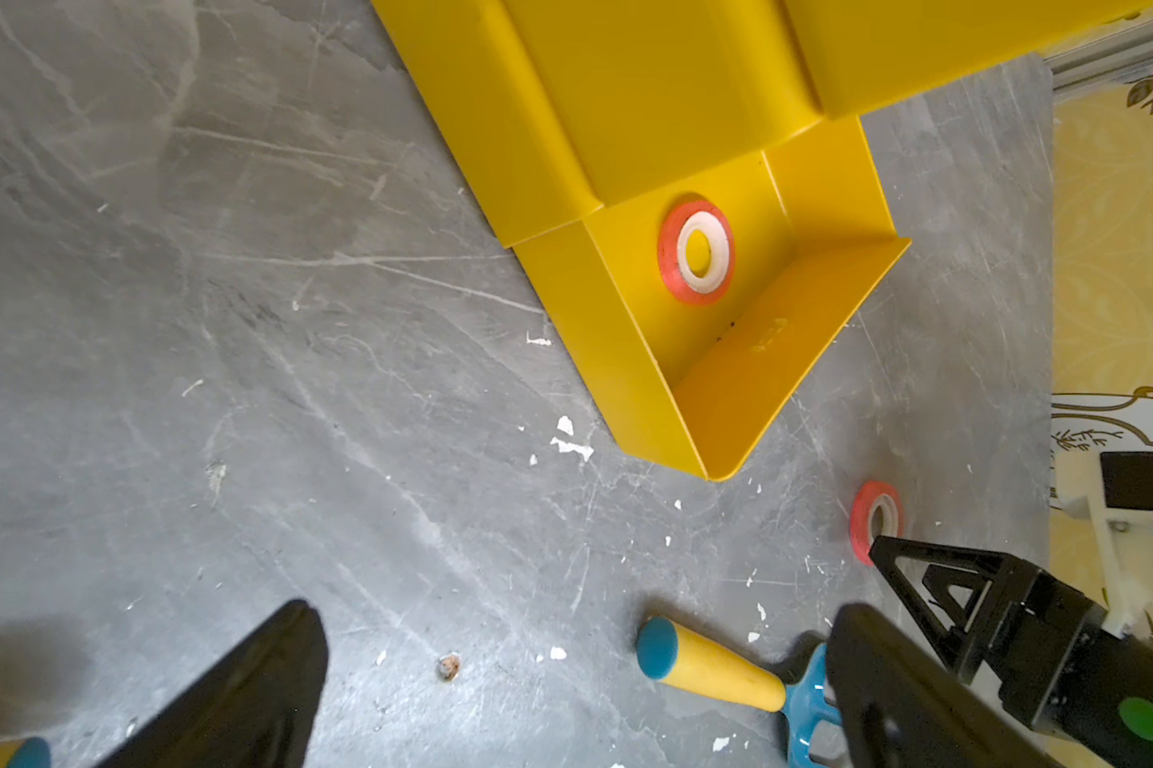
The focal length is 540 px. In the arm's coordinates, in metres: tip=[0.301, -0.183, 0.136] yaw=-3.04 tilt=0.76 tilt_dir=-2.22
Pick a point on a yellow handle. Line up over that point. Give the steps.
Yellow handle: pixel (685, 658)
Going straight down, the gripper lands at: (384, 488)
Offset right in the image ≈ 0.133 m
Offset up in the image ≈ -0.085 m
Image right, in the arm's axes = (cos(yaw), sin(yaw)) = (cos(-3.04), sin(-3.04)) = (-0.995, -0.101)
Image up, in the arm's axes = (-sin(yaw), cos(yaw)) = (0.101, -0.995)
Move = offset right × image right + offset up × image up = 0.133 × (-0.995, -0.101) + (-0.085) × (0.101, -0.995) = (-0.141, 0.071) m
Goal = tip + move = (0.301, -0.183) + (-0.141, 0.071) = (0.160, -0.112) m
Length of the move = √((-0.141)² + 0.071²) = 0.158 m
Lined up to begin with (within 0.02 m)? 0.158 ≥ 0.02, so no
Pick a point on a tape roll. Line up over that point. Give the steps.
Tape roll: pixel (695, 216)
Going straight down, the gripper lands at: (384, 488)
Offset right in the image ≈ 0.157 m
Offset up in the image ≈ 0.119 m
Image right, in the arm's axes = (cos(yaw), sin(yaw)) = (cos(-3.04), sin(-3.04)) = (-0.995, -0.101)
Image up, in the arm's axes = (-sin(yaw), cos(yaw)) = (0.101, -0.995)
Move = offset right × image right + offset up × image up = 0.157 × (-0.995, -0.101) + 0.119 × (0.101, -0.995) = (-0.144, -0.134) m
Goal = tip + move = (0.301, -0.183) + (-0.144, -0.134) = (0.157, -0.317) m
Length of the move = √((-0.144)² + (-0.134)²) = 0.197 m
Lined up to begin with (within 0.02 m)? 0.197 ≥ 0.02, so no
